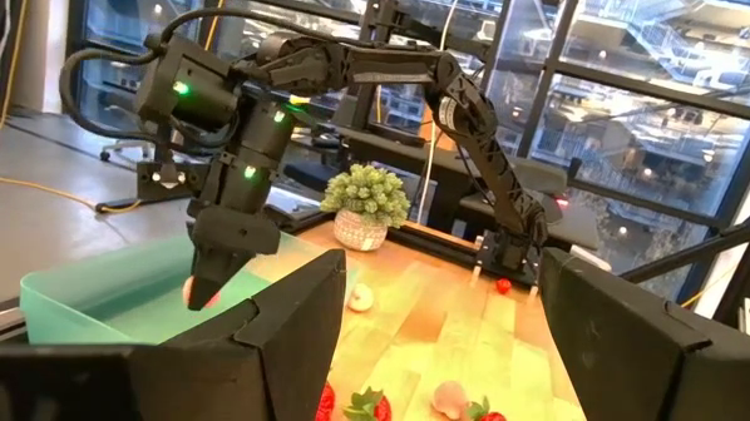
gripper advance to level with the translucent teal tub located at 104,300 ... 22.0 cm
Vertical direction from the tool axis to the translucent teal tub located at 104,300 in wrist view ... down
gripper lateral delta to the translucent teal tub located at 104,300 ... 28.9 cm to the left
